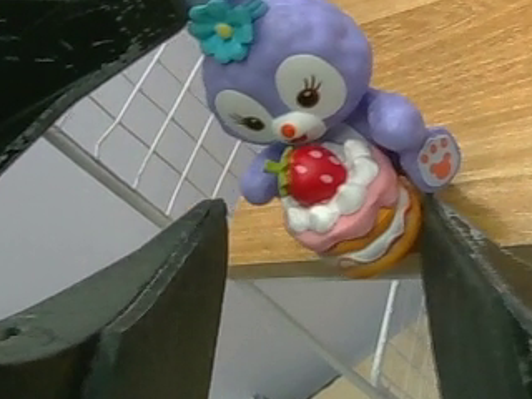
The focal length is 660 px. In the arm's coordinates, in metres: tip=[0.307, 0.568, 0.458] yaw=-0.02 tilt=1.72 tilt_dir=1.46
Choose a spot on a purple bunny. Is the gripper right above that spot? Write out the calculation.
Purple bunny: pixel (286, 57)
Going straight down, the gripper lands at: (321, 211)
Offset right in the picture ≈ 0.016 m, ignoring height (the point only appears left of the landing spot because of the viewpoint)
Offset up in the picture ≈ 0.002 m
Picture right, in the arm's axes = (cos(yaw), sin(yaw)) = (cos(-0.02), sin(-0.02)) = (1.000, -0.020)
Picture up, in the arm's axes = (-sin(yaw), cos(yaw)) = (0.020, 1.000)
Move = offset right · picture right + offset up · picture up = 0.016 · (1.000, -0.020) + 0.002 · (0.020, 1.000) = (0.016, 0.002) m
Goal = tip + move = (0.307, 0.568) + (0.016, 0.002) = (0.323, 0.570) m
Length of the move = √(0.016² + 0.002²) = 0.016 m
Lined up (within 0.02 m)? 0.016 < 0.02, so yes
